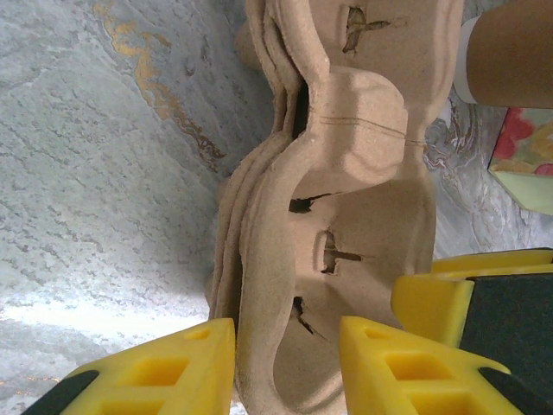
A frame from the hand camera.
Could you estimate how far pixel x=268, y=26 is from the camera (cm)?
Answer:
~9.7 cm
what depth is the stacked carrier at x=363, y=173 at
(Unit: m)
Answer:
~0.111 m
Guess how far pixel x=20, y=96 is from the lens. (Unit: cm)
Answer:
~10.9 cm
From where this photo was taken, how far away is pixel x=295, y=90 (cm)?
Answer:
~10.2 cm
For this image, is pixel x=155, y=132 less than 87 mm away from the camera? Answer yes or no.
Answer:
no
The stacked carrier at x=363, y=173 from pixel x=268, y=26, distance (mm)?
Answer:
~53 mm
